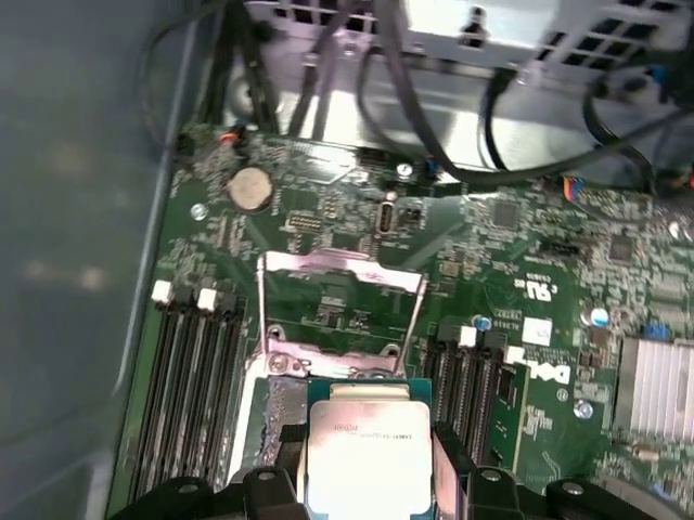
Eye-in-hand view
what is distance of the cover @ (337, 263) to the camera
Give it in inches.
8.1 in

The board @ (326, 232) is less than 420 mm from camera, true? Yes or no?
yes

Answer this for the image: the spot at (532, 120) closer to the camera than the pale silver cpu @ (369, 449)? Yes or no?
no

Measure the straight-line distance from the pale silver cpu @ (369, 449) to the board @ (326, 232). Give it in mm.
100 mm

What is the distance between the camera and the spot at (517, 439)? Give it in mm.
167 mm

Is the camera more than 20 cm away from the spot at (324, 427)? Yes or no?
no

